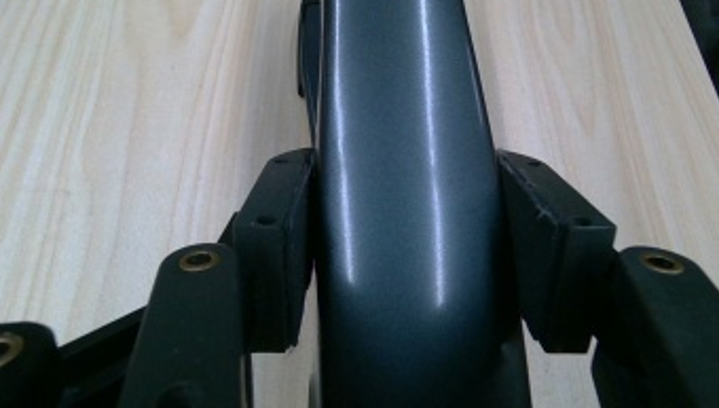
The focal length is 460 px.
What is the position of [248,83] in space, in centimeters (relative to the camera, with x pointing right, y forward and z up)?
(-4.7, 19.5, 5.1)

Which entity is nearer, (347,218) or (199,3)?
(347,218)

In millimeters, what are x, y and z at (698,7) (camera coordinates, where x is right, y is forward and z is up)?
(213, 276, 123)

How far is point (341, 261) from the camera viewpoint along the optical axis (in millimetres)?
89

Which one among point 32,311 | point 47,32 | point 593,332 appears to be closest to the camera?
point 593,332

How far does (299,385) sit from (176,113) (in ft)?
0.38

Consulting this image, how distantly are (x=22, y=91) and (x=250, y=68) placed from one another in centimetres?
9.2

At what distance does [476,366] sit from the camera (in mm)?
85

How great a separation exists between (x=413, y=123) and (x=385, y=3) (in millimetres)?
29

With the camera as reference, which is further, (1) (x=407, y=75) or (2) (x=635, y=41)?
(2) (x=635, y=41)

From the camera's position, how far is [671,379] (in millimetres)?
53

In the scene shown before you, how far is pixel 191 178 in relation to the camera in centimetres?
17.6

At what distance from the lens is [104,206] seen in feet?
0.56

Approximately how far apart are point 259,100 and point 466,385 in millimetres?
145

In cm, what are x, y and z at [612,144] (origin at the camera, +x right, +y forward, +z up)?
(10.7, 19.0, 2.5)

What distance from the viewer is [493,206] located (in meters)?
0.10

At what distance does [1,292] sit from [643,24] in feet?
0.96

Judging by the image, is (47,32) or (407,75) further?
(47,32)

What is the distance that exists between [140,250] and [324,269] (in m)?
0.10

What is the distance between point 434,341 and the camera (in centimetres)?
8.5

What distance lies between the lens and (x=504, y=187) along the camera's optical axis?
97mm

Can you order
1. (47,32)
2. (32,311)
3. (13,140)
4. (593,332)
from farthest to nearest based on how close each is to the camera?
(47,32)
(13,140)
(32,311)
(593,332)

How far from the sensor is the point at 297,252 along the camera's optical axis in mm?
85
